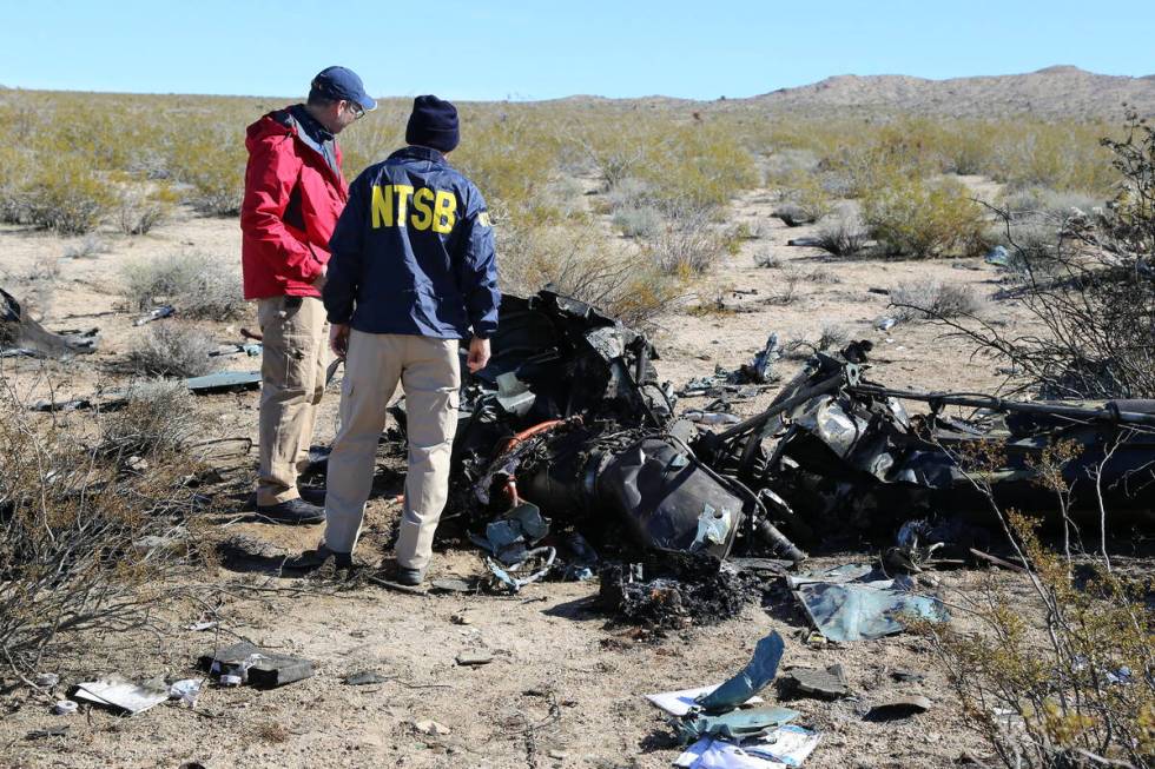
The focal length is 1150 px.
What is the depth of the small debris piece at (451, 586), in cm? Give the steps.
Edges: (430, 586), (473, 587)
Physical size: about 19.3 cm
Size in the image = sqrt((473 - 430)^2 + (587 - 586)^2) = 43 px
Depth = focal length * physical size / size in the image = 1150 * 19.3 / 43 = 516.2 cm
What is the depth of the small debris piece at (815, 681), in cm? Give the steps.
Edges: (782, 686), (847, 682)
Physical size: about 23.1 cm
Size in the image = sqrt((847 - 782)^2 + (686 - 682)^2) = 65 px
Depth = focal length * physical size / size in the image = 1150 * 23.1 / 65 = 408.7 cm
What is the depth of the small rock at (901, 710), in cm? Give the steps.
Edges: (863, 719), (930, 701)
Physical size: about 23.4 cm
Size in the image = sqrt((930 - 863)^2 + (719 - 701)^2) = 69 px
Depth = focal length * physical size / size in the image = 1150 * 23.4 / 69 = 390.0 cm
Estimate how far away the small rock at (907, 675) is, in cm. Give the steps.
Edges: (889, 674), (924, 678)
Physical size: about 12.7 cm
Size in the image = sqrt((924 - 889)^2 + (678 - 674)^2) = 35 px
Depth = focal length * physical size / size in the image = 1150 * 12.7 / 35 = 417.3 cm
